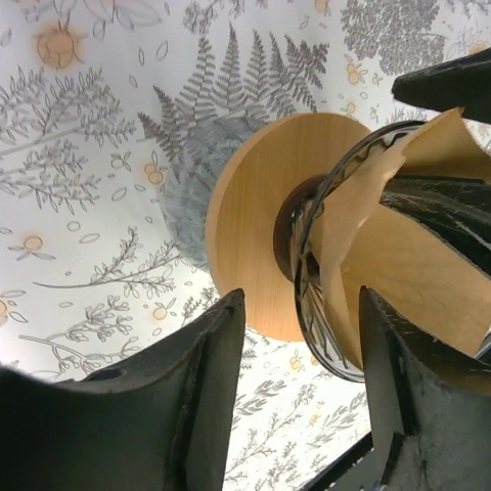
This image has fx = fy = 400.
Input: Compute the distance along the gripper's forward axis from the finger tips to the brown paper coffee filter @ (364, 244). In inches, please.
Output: 1.5 in
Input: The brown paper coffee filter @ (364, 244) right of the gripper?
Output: Yes
